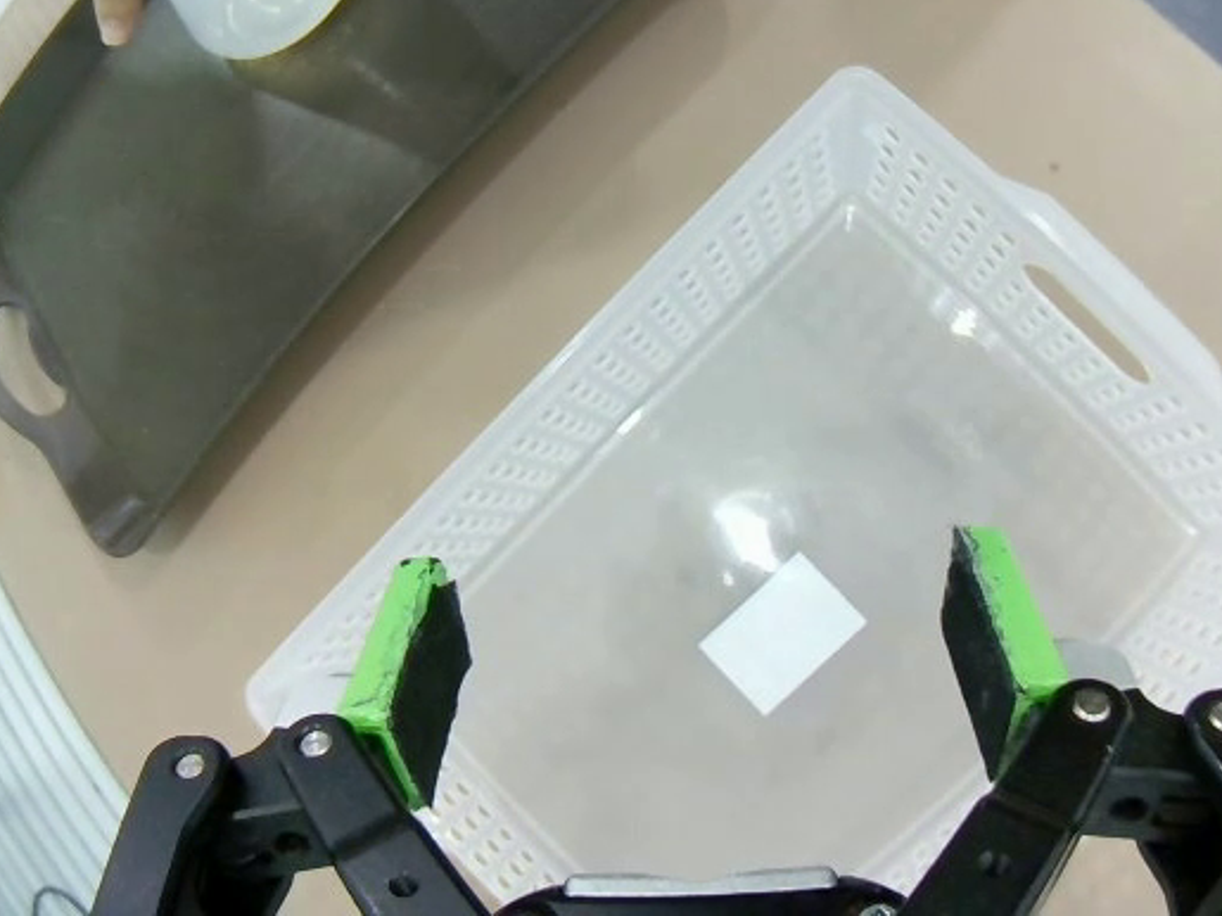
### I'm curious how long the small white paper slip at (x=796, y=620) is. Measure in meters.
0.05 m

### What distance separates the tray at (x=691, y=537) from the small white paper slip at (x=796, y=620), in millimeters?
49 mm

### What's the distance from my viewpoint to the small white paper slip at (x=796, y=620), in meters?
0.30 m

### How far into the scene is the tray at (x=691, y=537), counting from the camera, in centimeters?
31 cm

